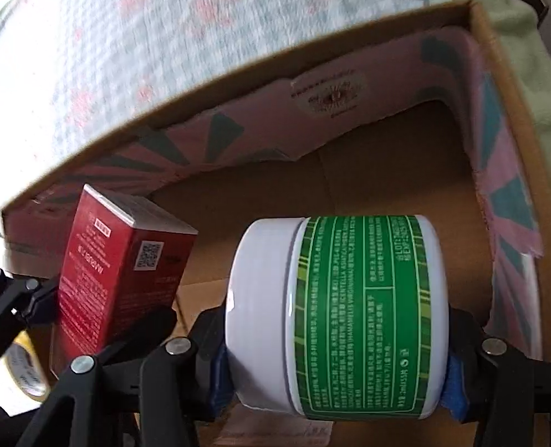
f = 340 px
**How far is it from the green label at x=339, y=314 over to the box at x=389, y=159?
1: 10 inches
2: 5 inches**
2

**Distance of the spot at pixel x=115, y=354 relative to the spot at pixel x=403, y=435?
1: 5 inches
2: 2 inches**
1

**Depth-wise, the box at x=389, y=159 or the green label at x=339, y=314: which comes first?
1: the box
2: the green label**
2

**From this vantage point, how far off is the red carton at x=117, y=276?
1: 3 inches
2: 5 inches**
2

